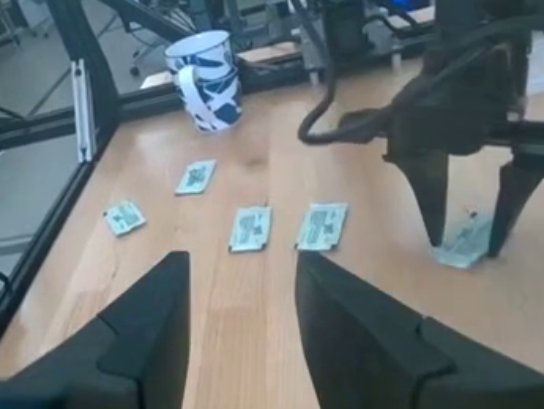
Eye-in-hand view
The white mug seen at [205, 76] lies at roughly 61.2 cm from the camera.
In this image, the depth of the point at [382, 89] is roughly 64.9 cm.
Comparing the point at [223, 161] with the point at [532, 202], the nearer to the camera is the point at [532, 202].
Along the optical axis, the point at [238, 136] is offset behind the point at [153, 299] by 55.5 cm.
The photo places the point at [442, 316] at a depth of 34.7 cm.
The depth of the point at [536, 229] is 39.5 cm.
